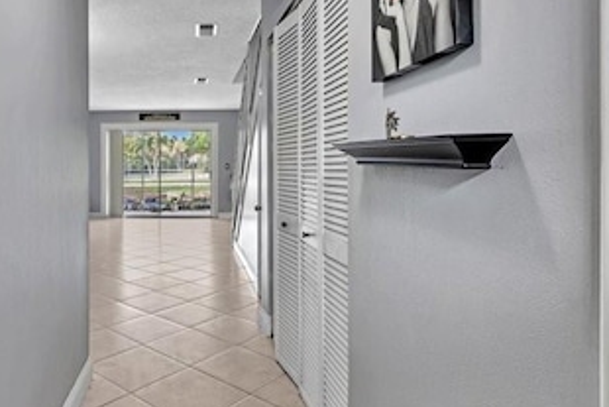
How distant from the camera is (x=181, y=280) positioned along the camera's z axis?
4691 mm

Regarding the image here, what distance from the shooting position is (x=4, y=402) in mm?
1223

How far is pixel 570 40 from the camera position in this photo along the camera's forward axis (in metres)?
0.82

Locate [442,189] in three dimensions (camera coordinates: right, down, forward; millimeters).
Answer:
(291, -37, 1185)

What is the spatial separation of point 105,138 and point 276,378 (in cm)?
821

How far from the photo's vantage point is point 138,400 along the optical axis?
2.26 meters

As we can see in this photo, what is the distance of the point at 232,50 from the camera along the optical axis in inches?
191

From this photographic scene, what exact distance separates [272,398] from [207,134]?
827cm

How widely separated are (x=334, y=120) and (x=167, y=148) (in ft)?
28.8

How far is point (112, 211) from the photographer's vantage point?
388 inches

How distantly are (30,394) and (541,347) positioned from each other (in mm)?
1485

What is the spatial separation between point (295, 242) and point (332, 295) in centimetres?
60

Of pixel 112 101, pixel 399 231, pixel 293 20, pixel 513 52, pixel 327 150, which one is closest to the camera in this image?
pixel 513 52

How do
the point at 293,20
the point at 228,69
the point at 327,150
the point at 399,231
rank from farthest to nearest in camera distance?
the point at 228,69 → the point at 293,20 → the point at 327,150 → the point at 399,231

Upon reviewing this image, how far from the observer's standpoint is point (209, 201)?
414 inches

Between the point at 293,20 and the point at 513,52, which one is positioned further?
the point at 293,20

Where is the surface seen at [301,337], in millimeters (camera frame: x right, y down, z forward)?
(-57, 675, 2476)

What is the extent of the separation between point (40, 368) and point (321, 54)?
1.71 meters

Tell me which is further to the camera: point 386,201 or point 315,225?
point 315,225

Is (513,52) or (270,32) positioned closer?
(513,52)

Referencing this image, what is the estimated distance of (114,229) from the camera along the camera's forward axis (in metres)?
8.06

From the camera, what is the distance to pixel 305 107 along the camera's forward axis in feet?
7.58

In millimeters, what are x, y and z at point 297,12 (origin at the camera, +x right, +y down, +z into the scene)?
(-64, -983, 2385)
